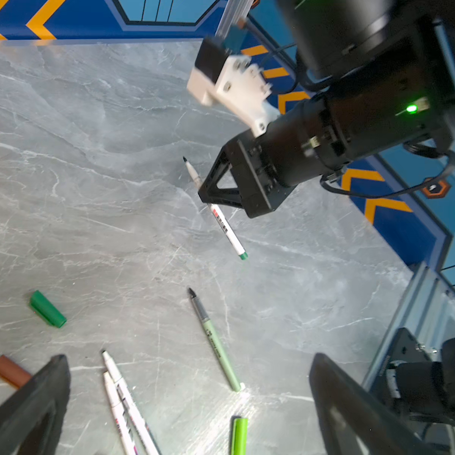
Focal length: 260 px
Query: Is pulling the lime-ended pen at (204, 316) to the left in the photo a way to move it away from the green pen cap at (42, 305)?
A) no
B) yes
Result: A)
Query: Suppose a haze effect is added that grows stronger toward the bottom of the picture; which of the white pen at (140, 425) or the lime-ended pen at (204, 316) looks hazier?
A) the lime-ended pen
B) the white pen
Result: B)
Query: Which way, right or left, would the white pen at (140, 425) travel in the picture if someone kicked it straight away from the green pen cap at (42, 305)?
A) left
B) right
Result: B)
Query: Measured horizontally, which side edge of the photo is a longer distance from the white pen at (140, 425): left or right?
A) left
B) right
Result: B)
